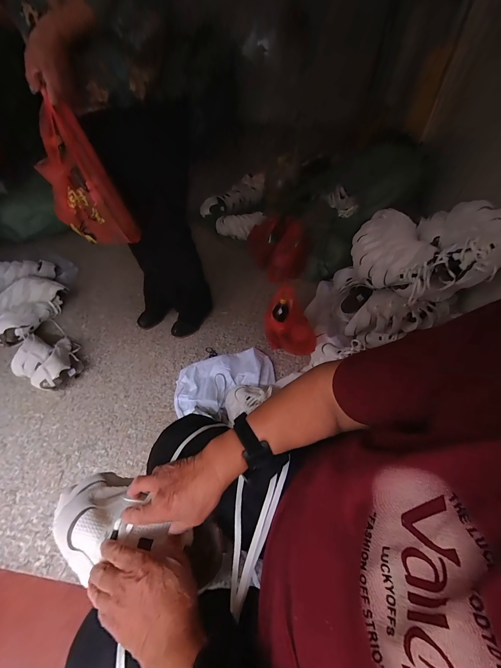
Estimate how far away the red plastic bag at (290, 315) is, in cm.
99.2
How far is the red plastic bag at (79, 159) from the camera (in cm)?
64.3
